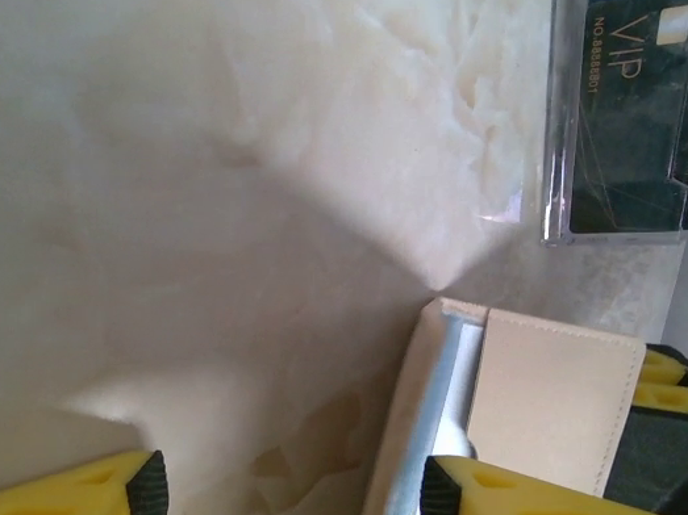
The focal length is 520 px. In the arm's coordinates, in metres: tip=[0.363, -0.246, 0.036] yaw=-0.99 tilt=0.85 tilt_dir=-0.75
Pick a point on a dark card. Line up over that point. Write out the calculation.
Dark card: at (628, 114)
Where the gripper would land: (220, 436)
Gap right in the picture ~ 0.167 m
Gap up in the picture ~ 0.069 m
Picture right, in the arm's axes = (cos(yaw), sin(yaw)) = (cos(-0.99), sin(-0.99)) = (0.549, -0.836)
Picture up, in the arm's axes = (-sin(yaw), cos(yaw)) = (0.836, 0.549)
Move = gap right * picture right + gap up * picture up = 0.167 * (0.549, -0.836) + 0.069 * (0.836, 0.549) = (0.149, -0.102) m
New position = tip + move = (0.363, -0.246) + (0.149, -0.102) = (0.512, -0.348) m
Distance to move = sqrt(0.149**2 + (-0.102)**2) = 0.181 m
Lined up before the move (within 0.02 m)? 0.181 >= 0.02, so no
